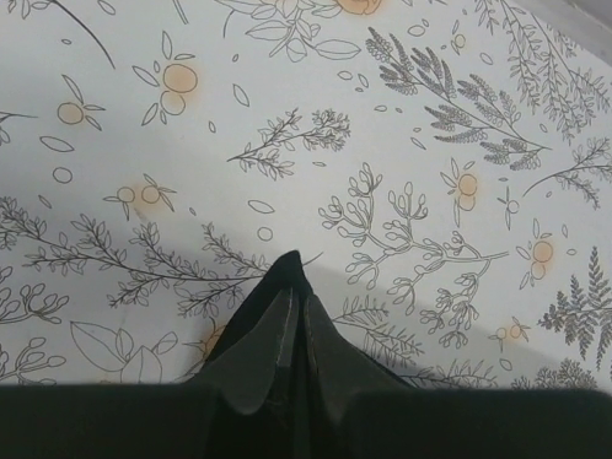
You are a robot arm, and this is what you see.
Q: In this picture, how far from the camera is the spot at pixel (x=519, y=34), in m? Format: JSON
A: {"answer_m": 0.239}
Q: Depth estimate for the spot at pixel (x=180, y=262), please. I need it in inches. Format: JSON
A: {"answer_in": 7.4}
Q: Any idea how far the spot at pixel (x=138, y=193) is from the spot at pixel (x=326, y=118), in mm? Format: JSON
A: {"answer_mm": 83}
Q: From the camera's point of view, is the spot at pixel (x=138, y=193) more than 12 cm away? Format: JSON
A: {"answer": true}
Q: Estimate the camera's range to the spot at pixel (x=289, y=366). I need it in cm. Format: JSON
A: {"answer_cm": 8.9}
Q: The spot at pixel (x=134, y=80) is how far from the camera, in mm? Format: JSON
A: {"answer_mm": 182}
